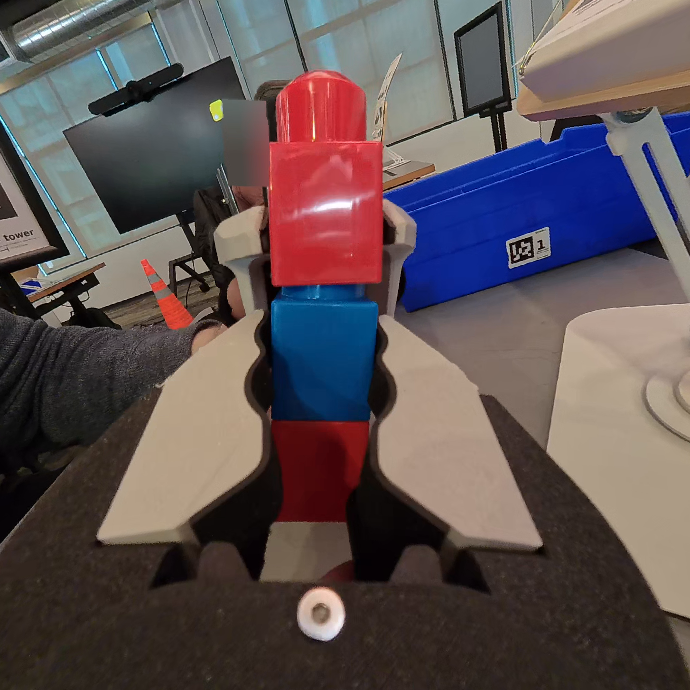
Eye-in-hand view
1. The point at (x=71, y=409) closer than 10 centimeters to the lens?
no
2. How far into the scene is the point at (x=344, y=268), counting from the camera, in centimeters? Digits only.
11
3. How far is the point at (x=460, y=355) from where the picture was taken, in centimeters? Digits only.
32
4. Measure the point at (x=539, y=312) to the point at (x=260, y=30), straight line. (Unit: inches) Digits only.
208
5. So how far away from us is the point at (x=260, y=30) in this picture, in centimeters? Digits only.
420
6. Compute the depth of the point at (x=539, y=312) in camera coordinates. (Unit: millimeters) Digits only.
341
